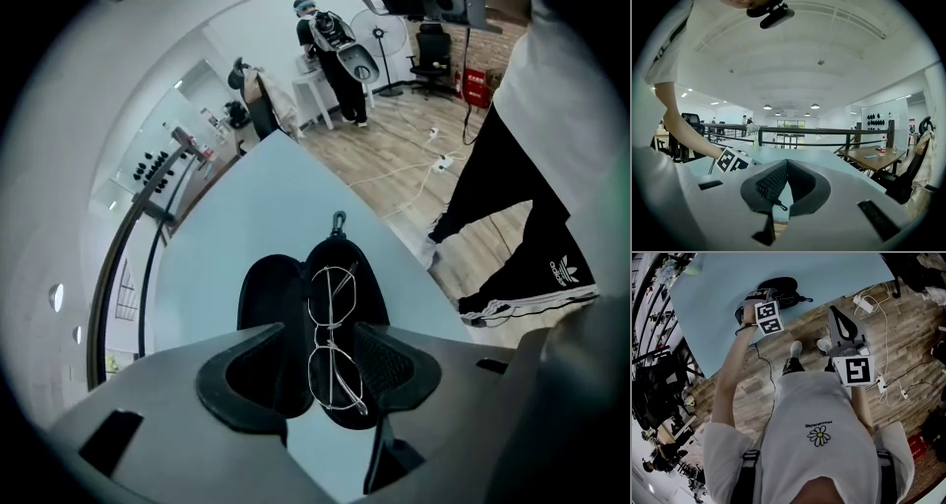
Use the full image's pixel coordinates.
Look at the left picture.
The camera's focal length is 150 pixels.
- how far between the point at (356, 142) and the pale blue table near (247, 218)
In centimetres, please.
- 149.8 centimetres
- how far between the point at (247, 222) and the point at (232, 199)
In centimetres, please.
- 13.3 centimetres
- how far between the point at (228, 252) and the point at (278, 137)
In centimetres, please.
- 40.5 centimetres
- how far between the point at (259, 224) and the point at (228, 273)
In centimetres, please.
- 14.0 centimetres
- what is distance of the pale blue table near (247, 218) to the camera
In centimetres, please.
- 34.5 centimetres
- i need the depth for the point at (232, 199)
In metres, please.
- 0.400 metres
